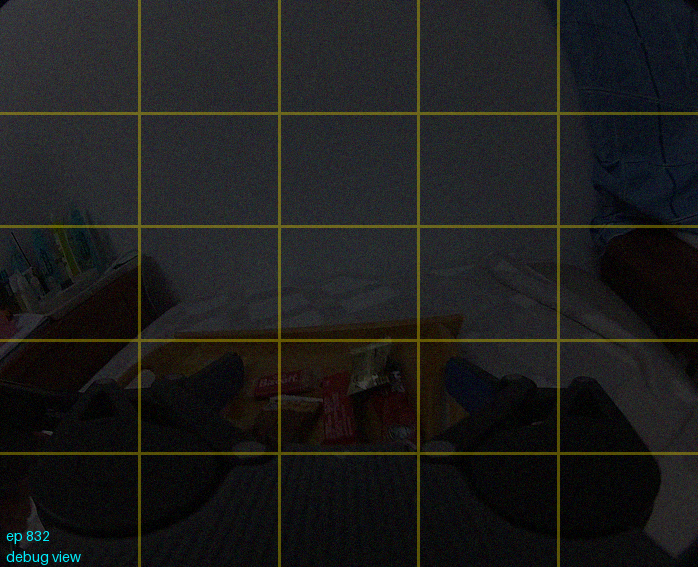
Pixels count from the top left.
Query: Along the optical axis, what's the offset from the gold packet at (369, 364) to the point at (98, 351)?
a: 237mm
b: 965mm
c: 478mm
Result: a: 237mm
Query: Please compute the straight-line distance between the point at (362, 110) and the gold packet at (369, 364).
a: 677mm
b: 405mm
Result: b: 405mm
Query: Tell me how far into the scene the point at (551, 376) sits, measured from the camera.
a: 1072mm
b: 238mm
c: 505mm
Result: b: 238mm
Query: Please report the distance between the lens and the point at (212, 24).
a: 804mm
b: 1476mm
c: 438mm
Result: c: 438mm
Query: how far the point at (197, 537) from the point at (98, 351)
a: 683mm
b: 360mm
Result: a: 683mm
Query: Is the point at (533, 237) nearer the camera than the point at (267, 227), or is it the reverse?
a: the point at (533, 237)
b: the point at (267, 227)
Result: a: the point at (533, 237)
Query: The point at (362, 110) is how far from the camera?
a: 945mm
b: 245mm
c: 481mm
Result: c: 481mm
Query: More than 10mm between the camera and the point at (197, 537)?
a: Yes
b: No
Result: a: Yes
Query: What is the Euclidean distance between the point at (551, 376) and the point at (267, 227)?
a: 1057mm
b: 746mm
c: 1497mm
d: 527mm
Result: d: 527mm
